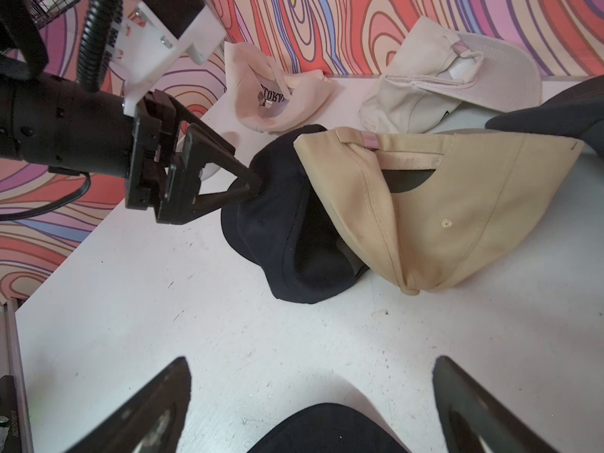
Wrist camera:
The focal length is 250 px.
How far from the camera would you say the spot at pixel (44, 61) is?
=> around 15.9 cm
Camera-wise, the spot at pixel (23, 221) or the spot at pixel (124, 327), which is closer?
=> the spot at pixel (124, 327)
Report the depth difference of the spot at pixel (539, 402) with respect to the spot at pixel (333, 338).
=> around -8.0 cm
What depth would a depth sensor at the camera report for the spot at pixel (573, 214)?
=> around 22.2 cm
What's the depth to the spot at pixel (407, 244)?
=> around 24.0 cm
